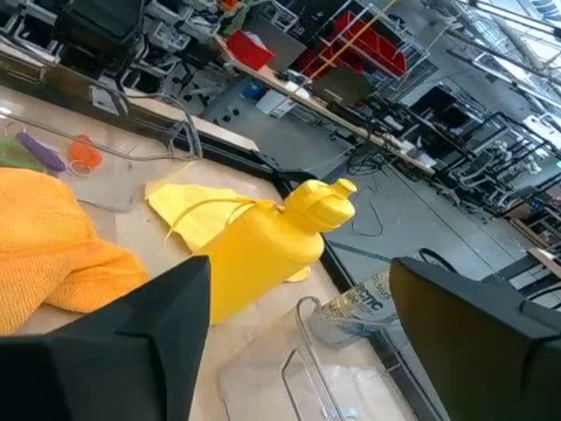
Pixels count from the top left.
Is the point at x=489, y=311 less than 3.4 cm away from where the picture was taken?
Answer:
No
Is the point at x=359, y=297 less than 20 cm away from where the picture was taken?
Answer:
No
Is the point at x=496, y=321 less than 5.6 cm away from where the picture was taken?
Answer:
No
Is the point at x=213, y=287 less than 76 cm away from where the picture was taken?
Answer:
Yes
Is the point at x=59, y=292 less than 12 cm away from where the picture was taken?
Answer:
No
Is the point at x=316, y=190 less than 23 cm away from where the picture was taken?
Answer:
No
